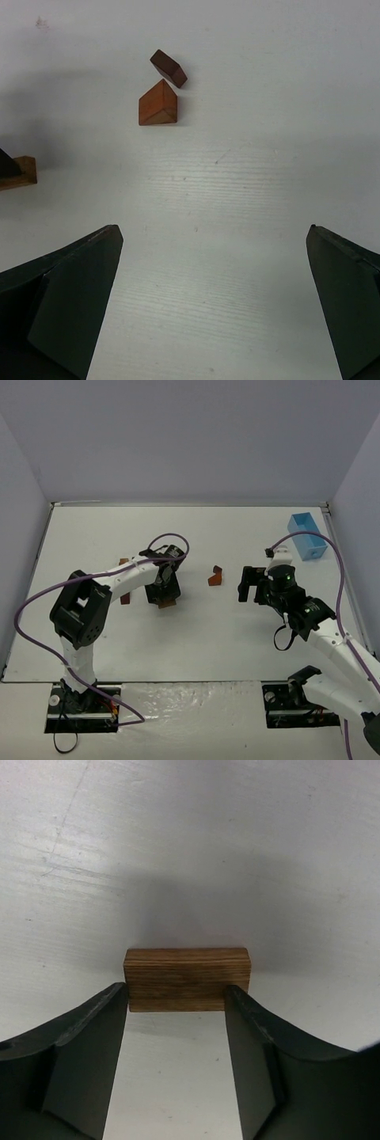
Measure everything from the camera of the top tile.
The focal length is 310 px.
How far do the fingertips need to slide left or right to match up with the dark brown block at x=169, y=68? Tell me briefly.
I'd say 4.2 cm left.
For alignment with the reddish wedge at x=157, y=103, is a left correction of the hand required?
Yes.
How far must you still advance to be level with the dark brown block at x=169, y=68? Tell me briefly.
Still 19.5 cm.
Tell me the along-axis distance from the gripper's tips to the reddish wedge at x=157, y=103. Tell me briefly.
Still 16.6 cm.
